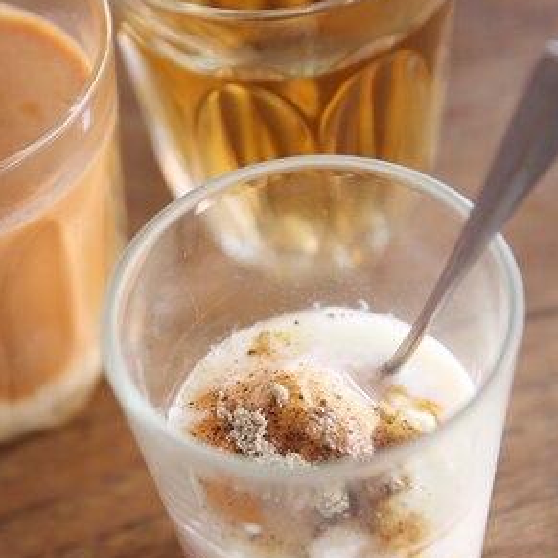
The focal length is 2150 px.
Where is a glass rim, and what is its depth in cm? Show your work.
Location: (280, 470)
Edges: (104, 355), (522, 286)
Size in pixels = √((522 − 104)² + (355 − 286)²) = 424 px
Actual size ≈ 7.8 cm
Depth = focal length × actual size ÷ size in pixels = 2150 × 7.8 ÷ 424 = 39.6 cm
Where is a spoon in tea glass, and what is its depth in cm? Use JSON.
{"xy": [520, 165], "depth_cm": 37.8}
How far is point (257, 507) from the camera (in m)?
0.389
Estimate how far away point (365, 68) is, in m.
0.461
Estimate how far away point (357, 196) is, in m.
0.426
